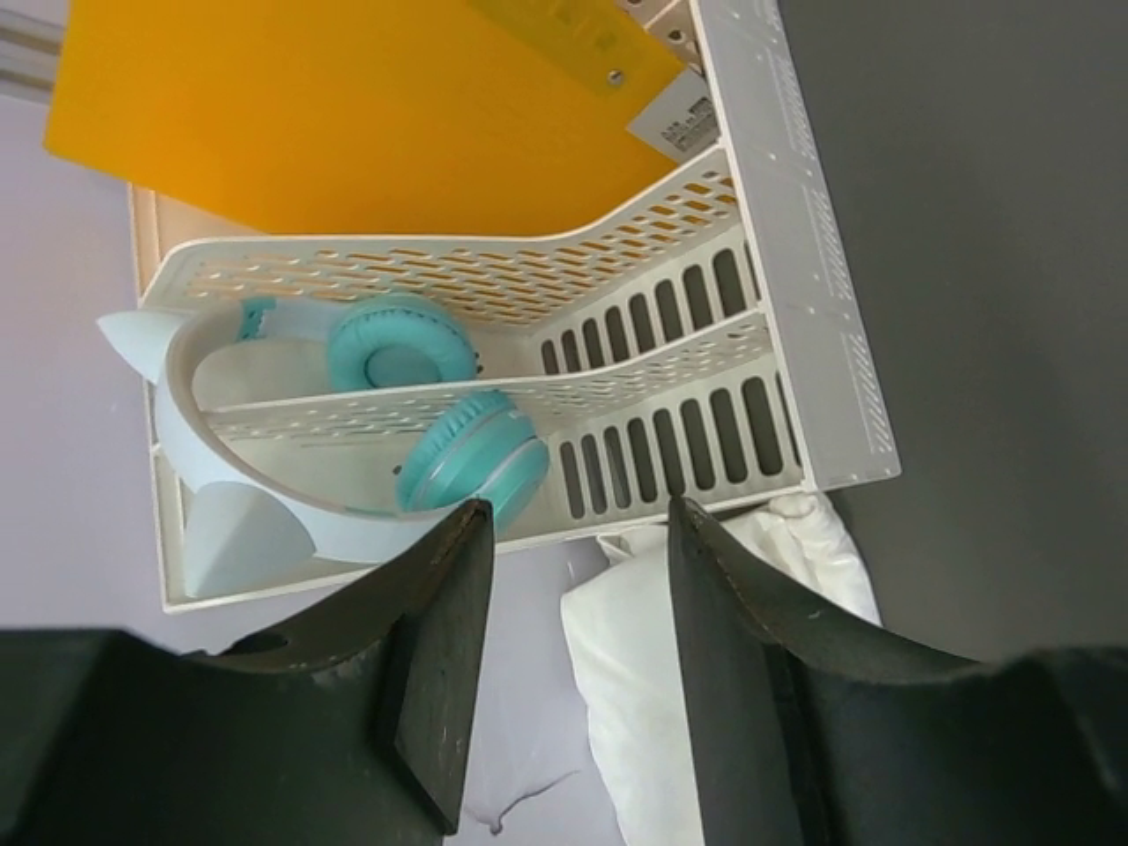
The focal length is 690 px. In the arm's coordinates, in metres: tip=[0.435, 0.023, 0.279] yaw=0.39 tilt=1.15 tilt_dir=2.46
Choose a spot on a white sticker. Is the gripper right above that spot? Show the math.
White sticker: pixel (675, 124)
Spot straight below the gripper: (977, 484)
Gap right in the picture ≈ -0.101 m
Gap up in the picture ≈ 0.180 m
Picture right, in the arm's axes = (cos(yaw), sin(yaw)) = (cos(0.39), sin(0.39)) = (0.925, 0.380)
Picture up, in the arm's axes = (-sin(yaw), cos(yaw)) = (-0.380, 0.925)
Move = gap right × picture right + gap up × picture up = -0.101 × (0.925, 0.380) + 0.180 × (-0.380, 0.925) = (-0.162, 0.128) m
Goal = tip + move = (0.435, 0.023) + (-0.162, 0.128) = (0.273, 0.151) m
Distance to move = √((-0.162)² + 0.128²) = 0.206 m
Lined up (within 0.02 m)? 0.206 ≥ 0.02, so no
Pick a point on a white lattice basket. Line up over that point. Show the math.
White lattice basket: pixel (711, 397)
Spot straight below the gripper: (977, 484)
Gap right in the picture ≈ -0.145 m
Gap up in the picture ≈ 0.051 m
Picture right, in the arm's axes = (cos(yaw), sin(yaw)) = (cos(0.39), sin(0.39)) = (0.925, 0.380)
Picture up, in the arm's axes = (-sin(yaw), cos(yaw)) = (-0.380, 0.925)
Move = gap right × picture right + gap up × picture up = -0.145 × (0.925, 0.380) + 0.051 × (-0.380, 0.925) = (-0.154, -0.008) m
Goal = tip + move = (0.435, 0.023) + (-0.154, -0.008) = (0.281, 0.015) m
Distance to move = √((-0.154)² + (-0.008)²) = 0.154 m
Lined up before moving (within 0.02 m)? 0.154 ≥ 0.02, so no
